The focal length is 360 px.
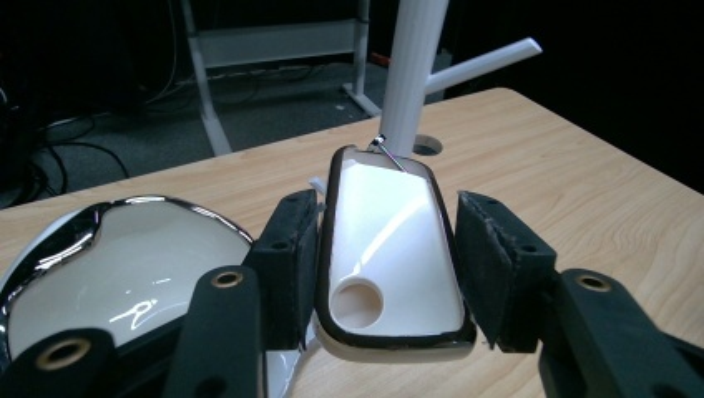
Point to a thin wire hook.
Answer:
[387, 153]

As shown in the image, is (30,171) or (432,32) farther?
(30,171)

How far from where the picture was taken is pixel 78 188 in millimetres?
1257

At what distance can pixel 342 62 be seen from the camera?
86.65 inches

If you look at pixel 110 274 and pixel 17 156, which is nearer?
pixel 110 274

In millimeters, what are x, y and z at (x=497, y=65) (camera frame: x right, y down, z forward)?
(62, -56, 151)

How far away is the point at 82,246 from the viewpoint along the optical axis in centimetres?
16.5

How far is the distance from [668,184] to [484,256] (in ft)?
1.720

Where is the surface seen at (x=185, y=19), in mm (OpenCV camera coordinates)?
(-610, -663, 1316)

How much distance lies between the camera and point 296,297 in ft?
0.243

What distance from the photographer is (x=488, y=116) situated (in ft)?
1.790

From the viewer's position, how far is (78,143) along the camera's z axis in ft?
4.678

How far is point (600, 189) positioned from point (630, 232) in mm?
70

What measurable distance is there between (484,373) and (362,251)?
8.89 inches

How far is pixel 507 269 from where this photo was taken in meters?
0.073

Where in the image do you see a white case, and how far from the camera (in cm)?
(391, 249), 9.3 cm

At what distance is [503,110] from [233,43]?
49.33 inches

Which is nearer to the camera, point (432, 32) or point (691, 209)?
point (432, 32)

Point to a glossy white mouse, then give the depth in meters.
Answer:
(125, 266), 0.225 meters

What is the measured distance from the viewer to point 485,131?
0.512 metres
